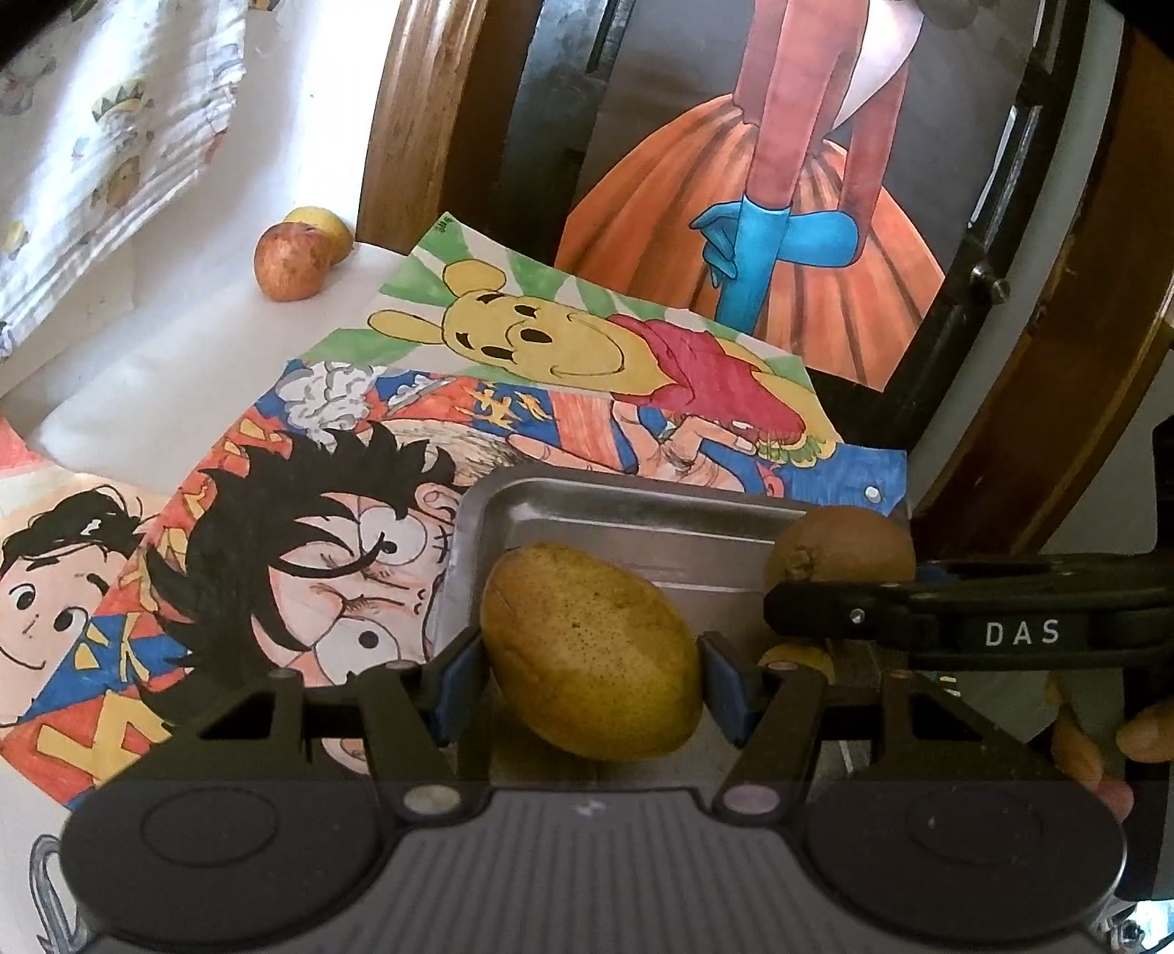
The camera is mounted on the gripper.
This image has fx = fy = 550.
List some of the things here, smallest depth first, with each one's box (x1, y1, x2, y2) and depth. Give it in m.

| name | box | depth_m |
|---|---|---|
| small yellow fruit | [759, 641, 835, 682] | 0.181 |
| brown kiwi | [765, 506, 916, 589] | 0.184 |
| cartoon boy drawing | [143, 426, 461, 724] | 0.189 |
| metal tray | [435, 465, 812, 797] | 0.248 |
| red apple | [254, 222, 334, 302] | 0.320 |
| small yellow fruit | [283, 206, 354, 266] | 0.382 |
| cartoon boy drawing | [368, 259, 842, 467] | 0.409 |
| orange dress painting | [555, 0, 991, 390] | 0.629 |

